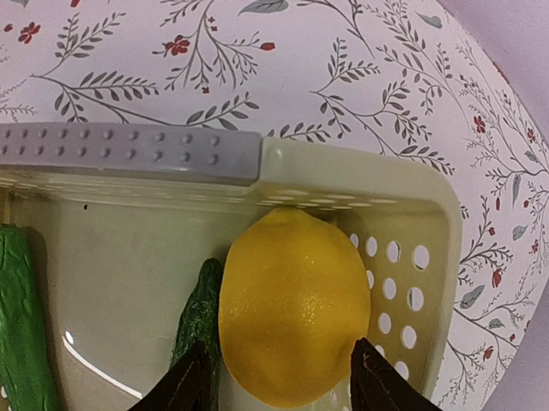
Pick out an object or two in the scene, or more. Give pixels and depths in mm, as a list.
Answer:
- yellow fruit (292, 308): 96 mm

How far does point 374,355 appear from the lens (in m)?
0.076

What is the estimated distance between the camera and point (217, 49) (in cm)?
14.4

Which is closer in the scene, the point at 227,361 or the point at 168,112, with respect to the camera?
the point at 227,361

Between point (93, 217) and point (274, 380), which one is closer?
point (274, 380)

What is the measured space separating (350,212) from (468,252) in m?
0.126

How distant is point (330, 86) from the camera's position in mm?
158

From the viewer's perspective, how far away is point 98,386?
0.124 m

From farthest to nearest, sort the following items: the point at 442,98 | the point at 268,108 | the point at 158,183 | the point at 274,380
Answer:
1. the point at 442,98
2. the point at 268,108
3. the point at 274,380
4. the point at 158,183

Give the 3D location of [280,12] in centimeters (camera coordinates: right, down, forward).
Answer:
(0.3, -11.6, 15.2)

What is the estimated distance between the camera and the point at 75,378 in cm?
12.1

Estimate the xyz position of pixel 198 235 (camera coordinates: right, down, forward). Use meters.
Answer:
(-0.038, 0.015, 0.138)

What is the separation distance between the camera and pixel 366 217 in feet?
0.395

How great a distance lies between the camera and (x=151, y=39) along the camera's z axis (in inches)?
5.34

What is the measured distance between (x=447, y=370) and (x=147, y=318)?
0.731ft

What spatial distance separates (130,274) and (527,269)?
323mm

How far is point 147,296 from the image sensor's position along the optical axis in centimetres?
13.3

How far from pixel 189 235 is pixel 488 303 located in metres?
0.236
